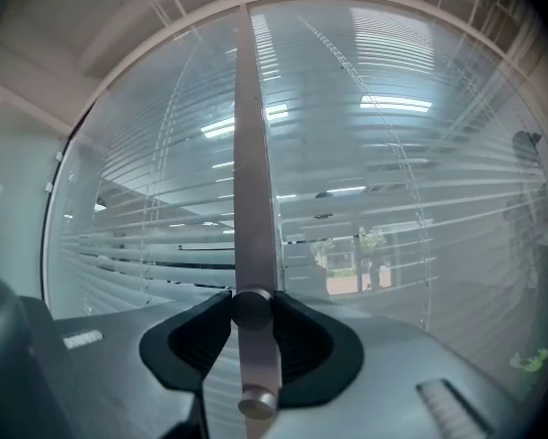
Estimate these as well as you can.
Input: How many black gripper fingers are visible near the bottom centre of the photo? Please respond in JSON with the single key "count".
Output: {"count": 2}
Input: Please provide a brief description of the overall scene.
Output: The photo is a wide-angle indoor view facing large glass panels with slatted blinds, divided by a vertical post. Bright lights appear in the glass, and some greenery can be seen towards the right. A gripper with dark fingers is positioned in the foreground at the post.
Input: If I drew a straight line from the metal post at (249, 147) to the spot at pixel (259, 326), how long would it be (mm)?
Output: 148 mm
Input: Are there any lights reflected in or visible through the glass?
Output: Yes, there are.
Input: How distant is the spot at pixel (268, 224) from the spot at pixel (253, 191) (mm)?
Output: 31 mm
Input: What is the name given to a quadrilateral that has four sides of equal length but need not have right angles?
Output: Such a quadrilateral is called a rhombus.
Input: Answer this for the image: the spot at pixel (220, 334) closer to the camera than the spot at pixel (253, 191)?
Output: yes
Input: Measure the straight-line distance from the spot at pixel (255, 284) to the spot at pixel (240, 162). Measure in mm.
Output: 105 mm
